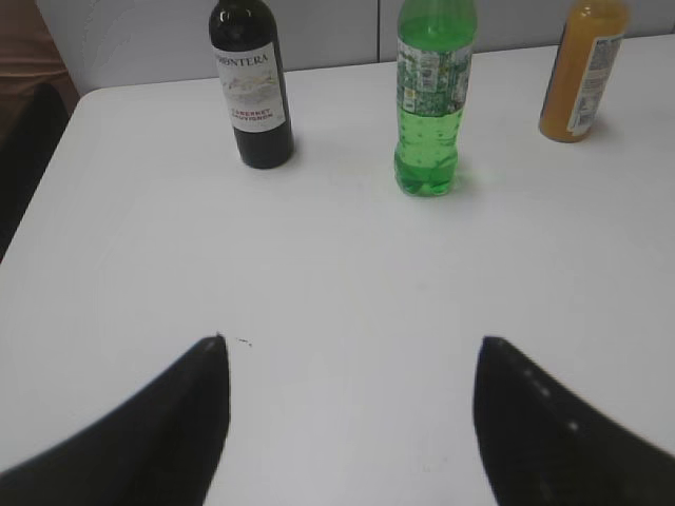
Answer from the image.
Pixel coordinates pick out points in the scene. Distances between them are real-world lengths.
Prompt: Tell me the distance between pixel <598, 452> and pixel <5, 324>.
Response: Around 438 millimetres.

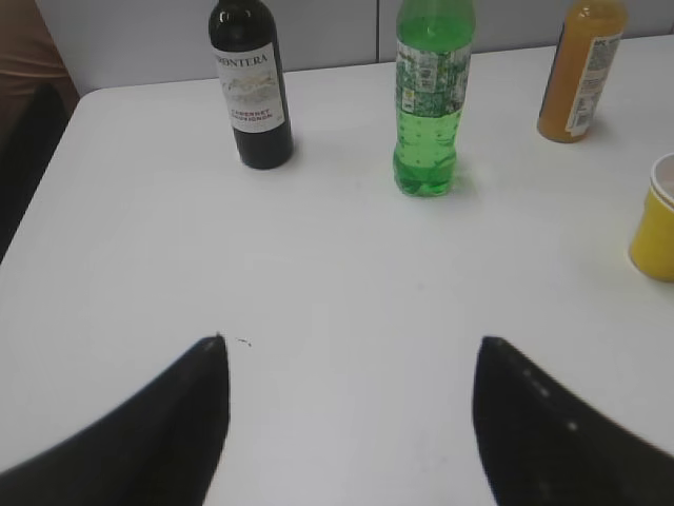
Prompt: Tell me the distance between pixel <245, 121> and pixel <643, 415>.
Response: Around 388 millimetres.

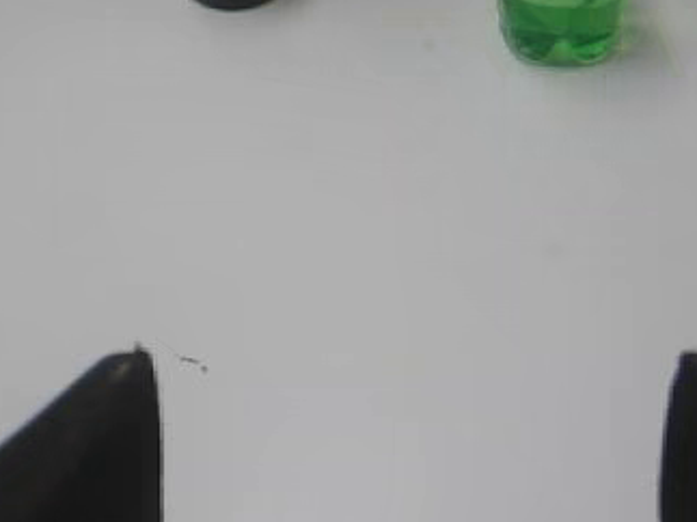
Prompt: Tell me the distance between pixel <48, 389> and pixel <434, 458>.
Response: Around 138 millimetres.

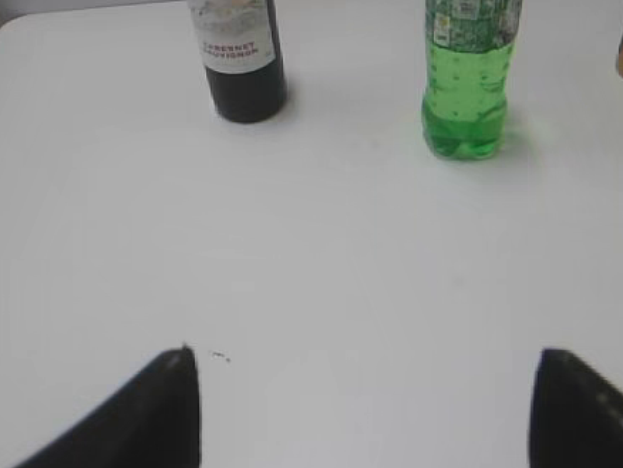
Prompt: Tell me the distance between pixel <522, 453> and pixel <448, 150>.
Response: Around 214 millimetres.

